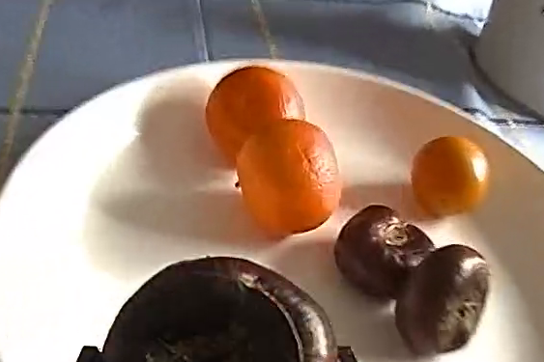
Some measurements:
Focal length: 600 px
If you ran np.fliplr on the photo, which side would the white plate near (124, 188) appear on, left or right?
Right.
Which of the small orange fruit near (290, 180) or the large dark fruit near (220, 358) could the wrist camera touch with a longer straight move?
The small orange fruit.
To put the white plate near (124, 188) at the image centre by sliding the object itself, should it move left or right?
Right.
